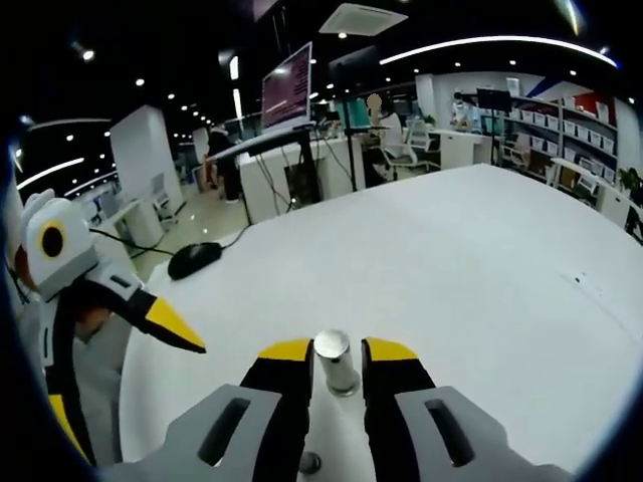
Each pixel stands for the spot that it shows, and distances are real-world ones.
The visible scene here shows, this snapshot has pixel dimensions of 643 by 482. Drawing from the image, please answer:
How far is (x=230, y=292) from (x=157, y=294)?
161 millimetres

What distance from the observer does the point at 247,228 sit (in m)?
0.417

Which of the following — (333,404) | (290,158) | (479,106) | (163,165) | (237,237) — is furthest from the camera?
(163,165)

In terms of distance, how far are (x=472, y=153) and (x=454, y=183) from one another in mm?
3095

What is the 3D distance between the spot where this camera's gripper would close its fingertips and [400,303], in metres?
0.100

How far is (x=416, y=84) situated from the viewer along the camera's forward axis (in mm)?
4380

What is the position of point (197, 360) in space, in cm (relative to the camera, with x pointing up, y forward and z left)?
(-11.9, 16.2, 13.8)

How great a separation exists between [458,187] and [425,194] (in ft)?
0.400

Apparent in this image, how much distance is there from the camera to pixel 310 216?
417 millimetres

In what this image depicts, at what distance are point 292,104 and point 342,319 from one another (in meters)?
0.556

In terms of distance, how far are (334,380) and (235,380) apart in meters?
0.097

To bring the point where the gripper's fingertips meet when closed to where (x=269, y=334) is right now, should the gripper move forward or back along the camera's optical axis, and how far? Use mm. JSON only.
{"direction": "forward", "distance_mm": 65}

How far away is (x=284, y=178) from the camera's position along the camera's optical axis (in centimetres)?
186.3

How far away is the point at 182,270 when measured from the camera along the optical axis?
29.0cm

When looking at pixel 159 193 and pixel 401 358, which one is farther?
pixel 159 193

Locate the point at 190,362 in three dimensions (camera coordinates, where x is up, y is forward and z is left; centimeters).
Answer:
(-12.1, 16.0, 14.7)

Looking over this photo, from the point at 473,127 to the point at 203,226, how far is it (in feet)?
16.263

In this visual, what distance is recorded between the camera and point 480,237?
0.894ft

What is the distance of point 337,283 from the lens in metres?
0.243

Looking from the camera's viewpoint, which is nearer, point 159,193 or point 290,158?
point 290,158

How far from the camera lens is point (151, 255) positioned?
2.044 m

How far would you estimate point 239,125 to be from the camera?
4290 millimetres

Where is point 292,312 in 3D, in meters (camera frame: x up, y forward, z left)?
(-0.071, 0.213, 0.041)

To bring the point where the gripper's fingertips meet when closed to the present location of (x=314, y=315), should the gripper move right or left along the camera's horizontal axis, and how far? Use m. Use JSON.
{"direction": "left", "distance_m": 0.021}

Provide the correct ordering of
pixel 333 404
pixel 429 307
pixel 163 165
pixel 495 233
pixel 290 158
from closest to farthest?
pixel 333 404 < pixel 429 307 < pixel 495 233 < pixel 290 158 < pixel 163 165

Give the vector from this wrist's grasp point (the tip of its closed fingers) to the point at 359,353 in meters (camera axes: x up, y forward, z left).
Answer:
(-0.030, 0.037, -0.019)

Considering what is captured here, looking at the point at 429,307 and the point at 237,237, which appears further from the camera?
the point at 237,237
